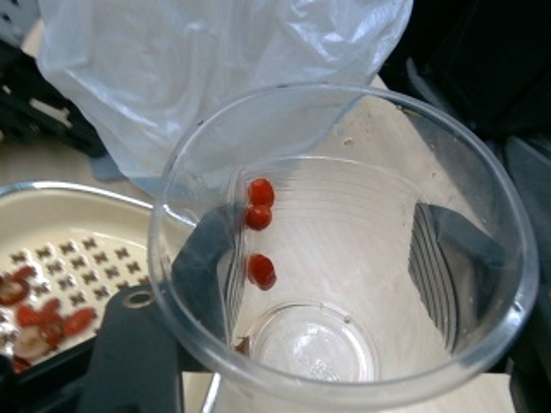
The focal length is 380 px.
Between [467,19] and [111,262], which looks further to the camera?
[467,19]

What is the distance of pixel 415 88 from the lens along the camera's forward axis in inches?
68.50

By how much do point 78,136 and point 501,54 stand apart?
5.516 feet

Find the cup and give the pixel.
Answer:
[319,343]

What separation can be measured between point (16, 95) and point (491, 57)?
5.648 ft

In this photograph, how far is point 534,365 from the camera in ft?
0.217

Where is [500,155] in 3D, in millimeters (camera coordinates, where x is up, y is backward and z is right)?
(235, -1672, 1041)

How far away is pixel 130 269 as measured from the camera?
0.215m

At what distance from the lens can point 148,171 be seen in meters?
0.302

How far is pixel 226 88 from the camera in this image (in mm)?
234

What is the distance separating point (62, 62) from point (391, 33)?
0.213 metres

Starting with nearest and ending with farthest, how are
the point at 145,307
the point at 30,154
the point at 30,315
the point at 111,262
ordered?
the point at 145,307, the point at 30,315, the point at 111,262, the point at 30,154

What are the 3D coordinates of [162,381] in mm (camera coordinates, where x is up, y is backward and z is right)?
(-25, -55, -16)

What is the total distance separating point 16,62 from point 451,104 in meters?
1.802

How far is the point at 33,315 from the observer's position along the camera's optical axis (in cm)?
19.0

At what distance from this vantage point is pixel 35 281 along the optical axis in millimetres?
200

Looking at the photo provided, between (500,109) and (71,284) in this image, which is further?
(500,109)

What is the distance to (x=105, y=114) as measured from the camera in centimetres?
26.9
